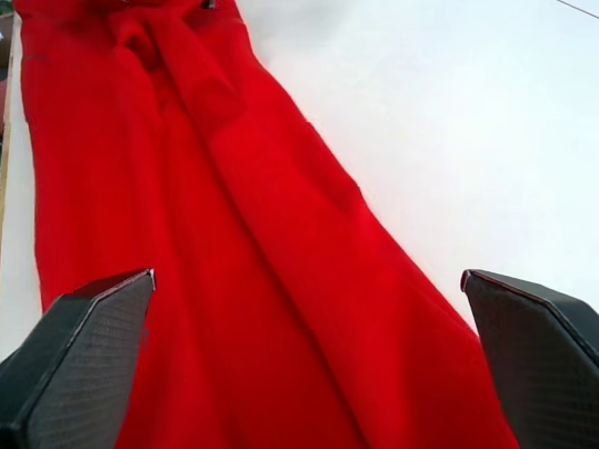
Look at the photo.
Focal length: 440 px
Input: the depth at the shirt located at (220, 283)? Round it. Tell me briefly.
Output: Somewhere near 16 cm.
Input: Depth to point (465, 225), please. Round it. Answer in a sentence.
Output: That's 18 cm.
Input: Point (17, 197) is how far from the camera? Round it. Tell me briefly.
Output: About 21 cm.
